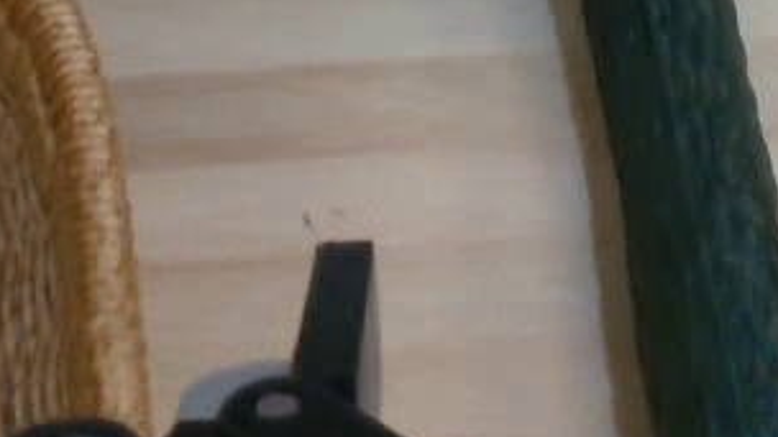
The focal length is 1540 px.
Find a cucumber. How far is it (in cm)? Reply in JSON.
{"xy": [746, 425], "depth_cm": 32.2}
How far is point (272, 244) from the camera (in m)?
0.371
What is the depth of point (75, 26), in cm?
31.0
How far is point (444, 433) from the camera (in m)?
0.354
